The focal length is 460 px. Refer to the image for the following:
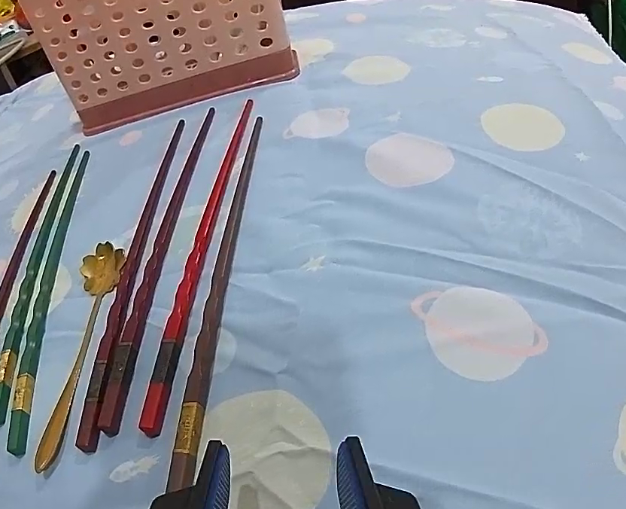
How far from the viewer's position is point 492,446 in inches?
5.35

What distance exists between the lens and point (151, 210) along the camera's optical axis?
251mm

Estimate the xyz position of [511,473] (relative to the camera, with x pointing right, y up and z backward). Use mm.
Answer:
(65, -67, -128)

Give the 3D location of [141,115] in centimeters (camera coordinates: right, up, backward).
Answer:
(-13.4, 11.6, -34.6)

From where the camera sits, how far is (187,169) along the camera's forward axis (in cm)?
27.2

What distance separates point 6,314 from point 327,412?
0.19m

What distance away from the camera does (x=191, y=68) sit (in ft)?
1.07

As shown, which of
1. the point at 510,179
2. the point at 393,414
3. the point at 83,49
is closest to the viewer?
the point at 393,414

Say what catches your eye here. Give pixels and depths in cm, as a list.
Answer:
- pink perforated basket (159, 31): 30.1 cm
- brown chopstick (216, 302): 19.6 cm

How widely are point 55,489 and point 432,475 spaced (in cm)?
14.3

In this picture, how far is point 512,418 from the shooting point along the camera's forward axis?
0.464ft

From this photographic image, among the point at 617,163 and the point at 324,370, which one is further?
the point at 617,163

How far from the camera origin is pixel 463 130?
0.26 meters

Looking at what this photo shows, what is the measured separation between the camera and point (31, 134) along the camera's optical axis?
0.40 m

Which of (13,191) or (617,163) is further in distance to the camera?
(13,191)

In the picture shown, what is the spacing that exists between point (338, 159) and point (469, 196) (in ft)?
0.24

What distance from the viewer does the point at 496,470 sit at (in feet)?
0.43

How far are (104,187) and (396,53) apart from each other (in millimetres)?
243
